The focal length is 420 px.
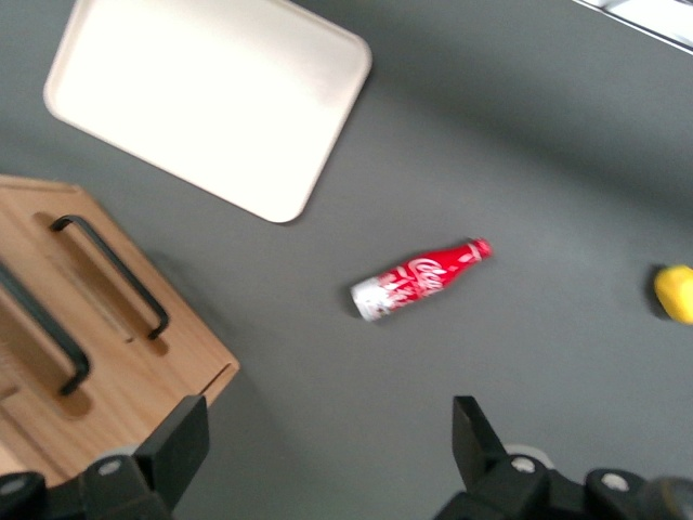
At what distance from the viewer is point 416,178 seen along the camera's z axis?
0.569 metres

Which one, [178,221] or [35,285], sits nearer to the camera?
[35,285]

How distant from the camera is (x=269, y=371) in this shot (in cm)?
60.5

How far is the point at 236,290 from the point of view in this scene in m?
0.593

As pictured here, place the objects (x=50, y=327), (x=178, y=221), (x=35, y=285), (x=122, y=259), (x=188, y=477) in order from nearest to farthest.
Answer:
1. (x=188, y=477)
2. (x=50, y=327)
3. (x=35, y=285)
4. (x=122, y=259)
5. (x=178, y=221)

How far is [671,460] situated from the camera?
613 millimetres

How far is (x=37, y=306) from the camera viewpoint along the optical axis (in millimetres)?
349

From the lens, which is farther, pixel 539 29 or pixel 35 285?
pixel 539 29

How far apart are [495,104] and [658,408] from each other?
1.639 ft

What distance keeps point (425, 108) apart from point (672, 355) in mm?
500

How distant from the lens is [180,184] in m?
0.575

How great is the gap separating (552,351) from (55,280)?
2.053 ft

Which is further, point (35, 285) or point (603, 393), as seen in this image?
point (603, 393)

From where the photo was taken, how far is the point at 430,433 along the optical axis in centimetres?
61.2

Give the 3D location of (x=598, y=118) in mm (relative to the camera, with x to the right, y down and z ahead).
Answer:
(332, -191, 557)

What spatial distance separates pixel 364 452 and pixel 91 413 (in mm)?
394

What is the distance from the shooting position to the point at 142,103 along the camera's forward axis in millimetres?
560

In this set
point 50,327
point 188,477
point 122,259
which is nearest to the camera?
point 188,477

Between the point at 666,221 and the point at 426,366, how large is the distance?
389 mm

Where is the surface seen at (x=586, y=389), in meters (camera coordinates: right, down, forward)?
(0.341, 0.187, 0.601)

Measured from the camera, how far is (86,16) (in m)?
0.547

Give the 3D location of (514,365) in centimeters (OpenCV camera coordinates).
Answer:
(23.5, 15.1, 59.8)

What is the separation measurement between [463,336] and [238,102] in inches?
17.69
